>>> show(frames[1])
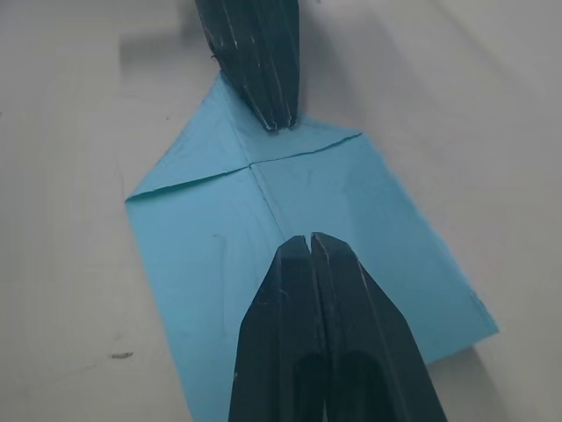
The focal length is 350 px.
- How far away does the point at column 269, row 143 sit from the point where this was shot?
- About 0.126 m.
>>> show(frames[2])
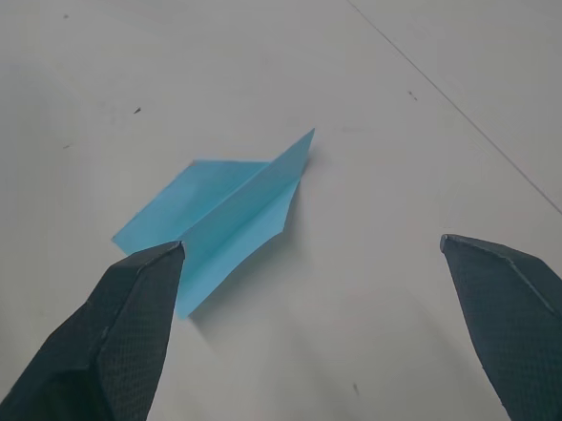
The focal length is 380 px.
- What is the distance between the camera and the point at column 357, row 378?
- About 0.183 m.
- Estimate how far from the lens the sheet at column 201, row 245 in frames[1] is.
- About 0.104 m.
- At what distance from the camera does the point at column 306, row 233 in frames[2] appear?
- About 0.227 m.
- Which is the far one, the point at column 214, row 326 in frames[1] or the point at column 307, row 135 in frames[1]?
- The point at column 307, row 135 in frames[1].
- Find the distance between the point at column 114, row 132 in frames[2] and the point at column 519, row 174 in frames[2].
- About 0.286 m.
